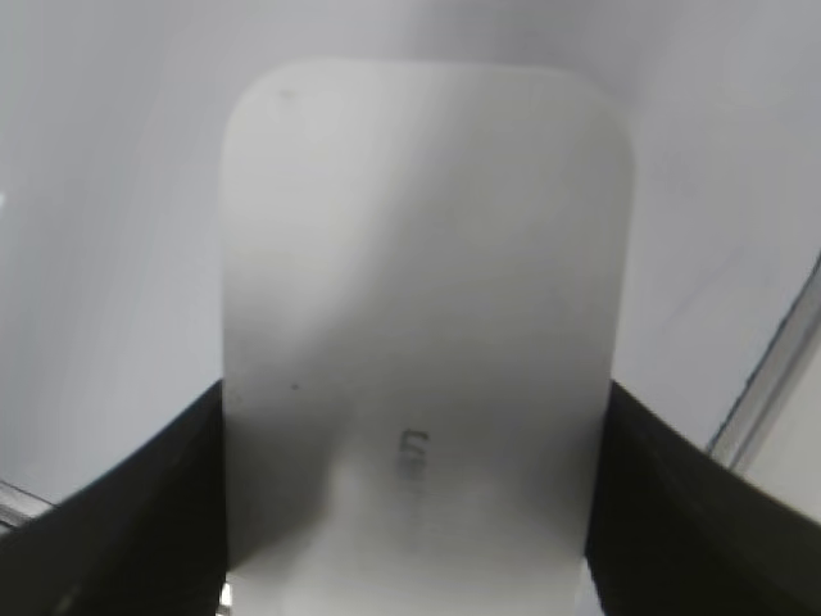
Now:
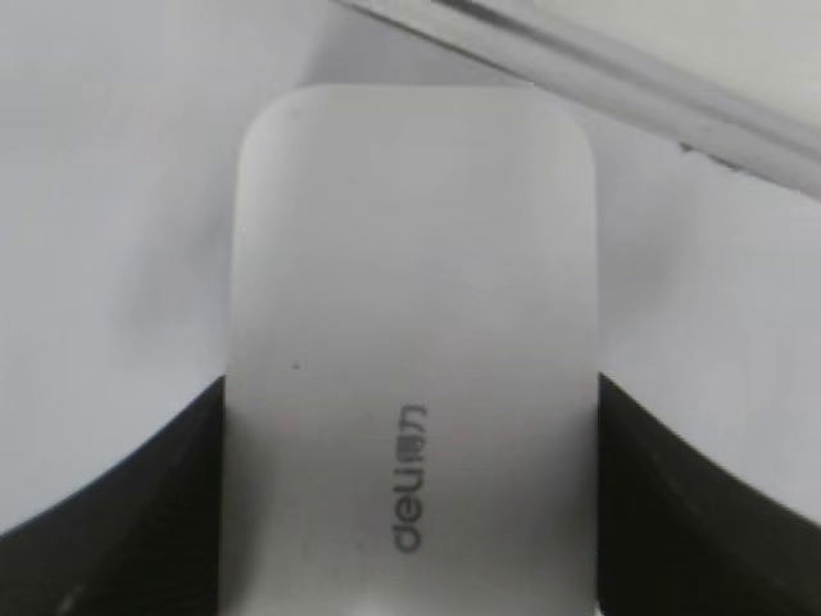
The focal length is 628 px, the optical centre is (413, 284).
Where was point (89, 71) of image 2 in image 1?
out of view
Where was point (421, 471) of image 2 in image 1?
moved
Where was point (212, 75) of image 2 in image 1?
out of view
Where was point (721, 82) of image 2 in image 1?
out of view
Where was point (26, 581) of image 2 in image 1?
on the gripper
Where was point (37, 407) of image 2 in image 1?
out of view
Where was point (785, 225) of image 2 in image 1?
out of view
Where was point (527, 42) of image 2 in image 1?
out of view
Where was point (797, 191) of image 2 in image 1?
out of view
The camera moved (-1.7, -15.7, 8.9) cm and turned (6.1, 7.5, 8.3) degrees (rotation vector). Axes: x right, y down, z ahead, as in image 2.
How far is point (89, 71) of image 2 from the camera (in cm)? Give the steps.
Match in image 1: out of view, so can't triangulate
Depth: about 16.0 cm
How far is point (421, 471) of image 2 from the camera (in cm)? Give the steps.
Match in image 1: it moved, so can't triangulate
Depth: about 9.8 cm
